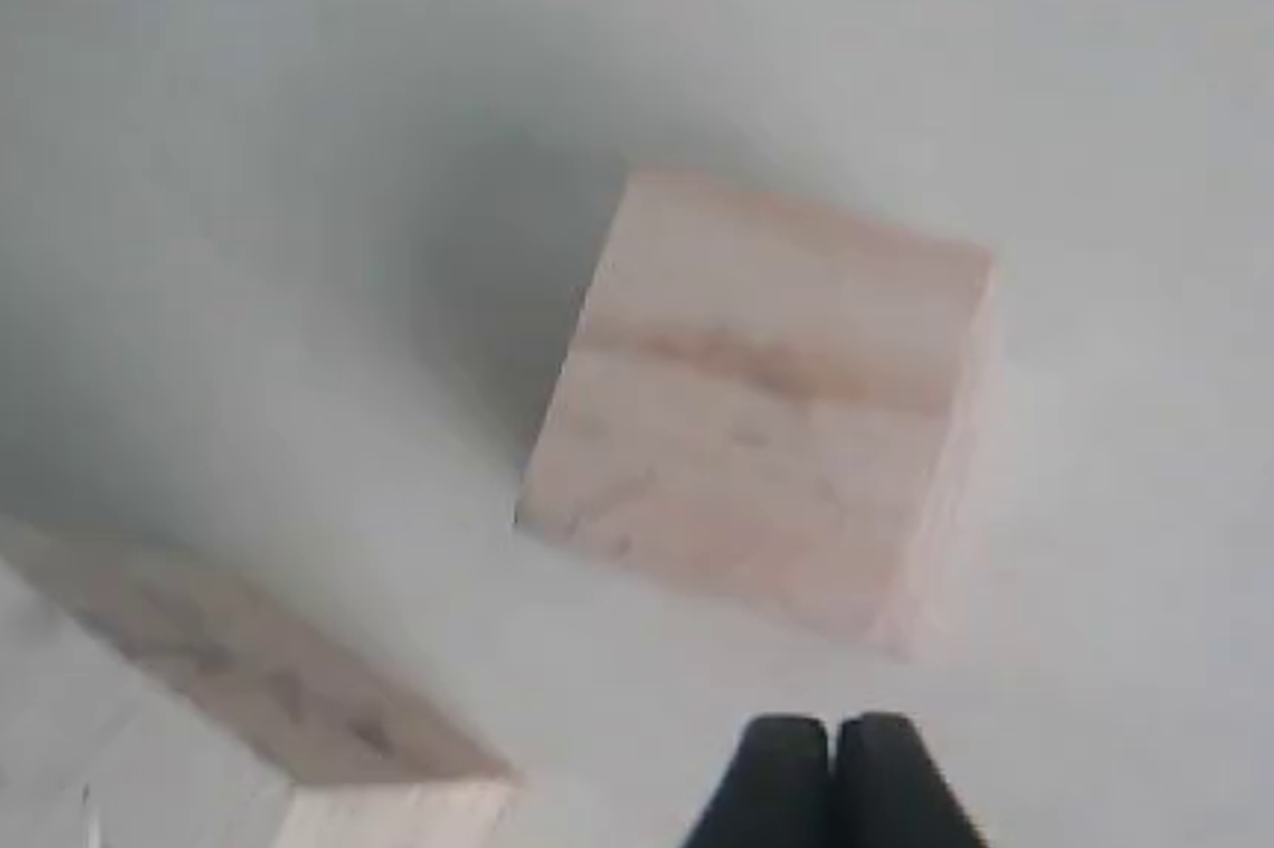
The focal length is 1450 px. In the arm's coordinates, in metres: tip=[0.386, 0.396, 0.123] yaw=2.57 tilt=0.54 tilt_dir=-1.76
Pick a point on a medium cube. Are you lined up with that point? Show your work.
Medium cube: at (761, 406)
Where the gripper would land: (977, 707)
Error right in the image ≈ -0.027 m
Error up in the image ≈ 0.046 m
Image right, in the arm's axes = (cos(yaw), sin(yaw)) = (cos(2.57), sin(2.57)) = (-0.841, 0.541)
Image up, in the arm's axes = (-sin(yaw), cos(yaw)) = (-0.541, -0.841)
Move = error right × image right + error up × image up = -0.027 × (-0.841, 0.541) + 0.046 × (-0.541, -0.841) = (-0.002, -0.053) m
Target = tip + move = (0.386, 0.396) + (-0.002, -0.053) = (0.384, 0.343) m
Length of the move = √((-0.002)² + (-0.053)²) = 0.053 m
Lined up (within 0.02 m)? 0.053 ≥ 0.02, so no
